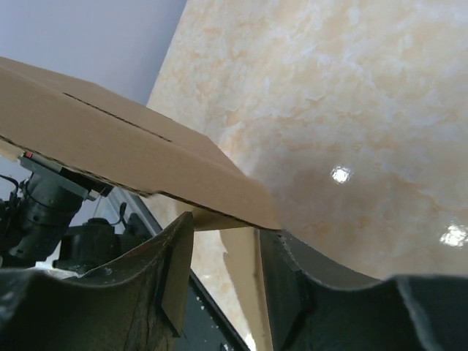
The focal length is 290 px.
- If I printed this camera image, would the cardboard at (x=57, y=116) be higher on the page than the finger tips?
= yes
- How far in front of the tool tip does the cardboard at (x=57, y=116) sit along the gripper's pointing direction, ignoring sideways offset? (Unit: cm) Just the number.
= 0.8
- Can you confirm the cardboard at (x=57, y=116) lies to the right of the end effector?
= no
